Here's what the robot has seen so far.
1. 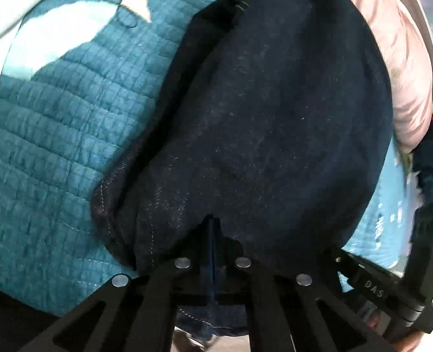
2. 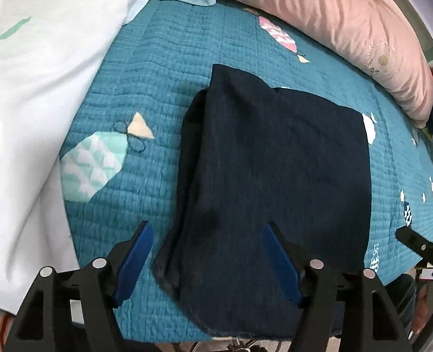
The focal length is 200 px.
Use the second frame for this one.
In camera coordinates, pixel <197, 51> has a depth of 251mm.
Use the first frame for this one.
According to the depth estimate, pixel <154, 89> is 117mm from the camera.
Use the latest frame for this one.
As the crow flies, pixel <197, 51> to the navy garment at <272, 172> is 204mm.
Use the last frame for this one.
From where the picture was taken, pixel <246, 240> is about 182mm away.
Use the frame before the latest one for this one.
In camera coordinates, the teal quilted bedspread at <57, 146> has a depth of 85mm.
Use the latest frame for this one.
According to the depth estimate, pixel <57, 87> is 156mm from the camera.
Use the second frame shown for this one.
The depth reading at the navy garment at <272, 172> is 204mm.
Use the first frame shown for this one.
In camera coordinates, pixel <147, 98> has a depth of 115mm.
